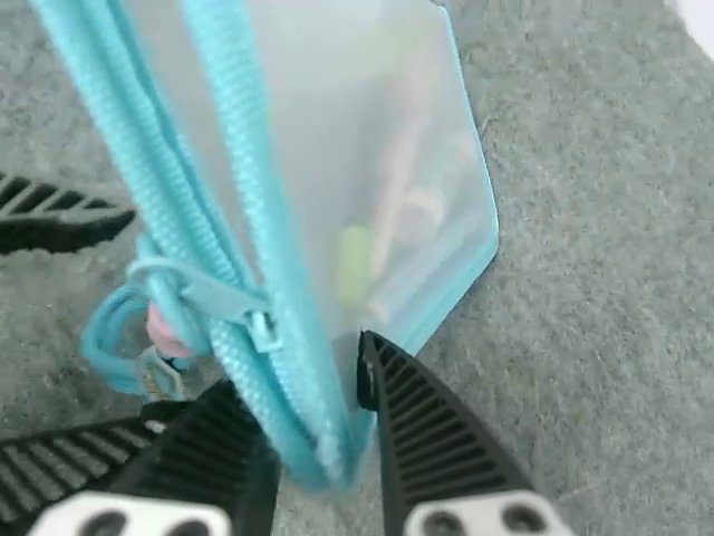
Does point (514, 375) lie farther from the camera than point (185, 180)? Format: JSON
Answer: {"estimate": true}
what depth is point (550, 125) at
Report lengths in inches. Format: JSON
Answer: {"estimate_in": 11.6}
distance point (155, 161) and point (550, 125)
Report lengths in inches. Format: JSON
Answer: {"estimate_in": 10.4}
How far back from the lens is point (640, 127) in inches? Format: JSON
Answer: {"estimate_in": 12.2}
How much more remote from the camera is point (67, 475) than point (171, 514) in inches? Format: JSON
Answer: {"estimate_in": 0.8}
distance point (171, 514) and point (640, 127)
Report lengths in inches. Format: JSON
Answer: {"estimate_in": 13.1}
